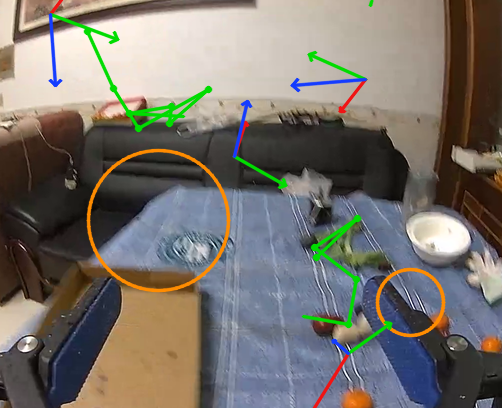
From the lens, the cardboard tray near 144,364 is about 326mm away.
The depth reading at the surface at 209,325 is 412mm.
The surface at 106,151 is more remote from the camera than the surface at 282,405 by 1319mm.
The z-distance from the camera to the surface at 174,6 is 1514mm.
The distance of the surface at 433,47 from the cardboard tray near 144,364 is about 2003mm.
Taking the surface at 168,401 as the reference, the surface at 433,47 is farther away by 1154mm.
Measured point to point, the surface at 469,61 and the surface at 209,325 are 1471mm apart.
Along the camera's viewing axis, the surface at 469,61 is 1026mm out.
